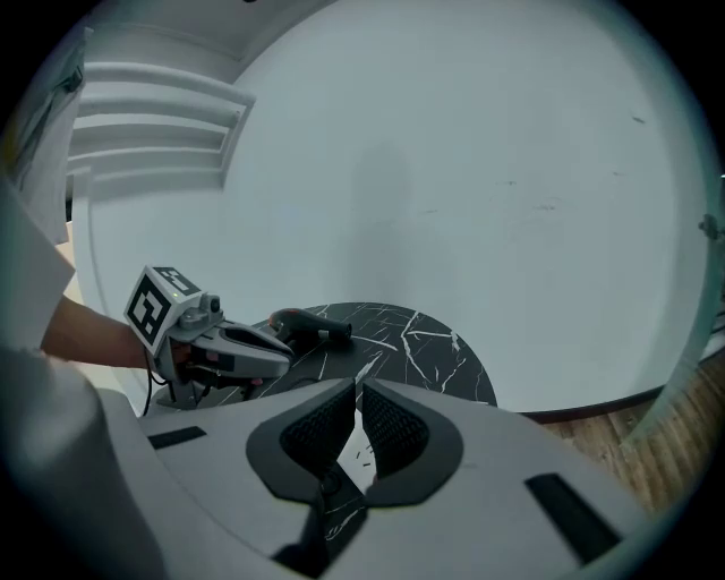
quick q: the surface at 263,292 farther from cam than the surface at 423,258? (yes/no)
yes
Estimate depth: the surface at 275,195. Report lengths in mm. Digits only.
703
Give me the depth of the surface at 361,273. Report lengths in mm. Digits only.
646
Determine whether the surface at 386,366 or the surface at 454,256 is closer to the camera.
surface at 386,366
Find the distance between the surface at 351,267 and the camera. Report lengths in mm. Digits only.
657
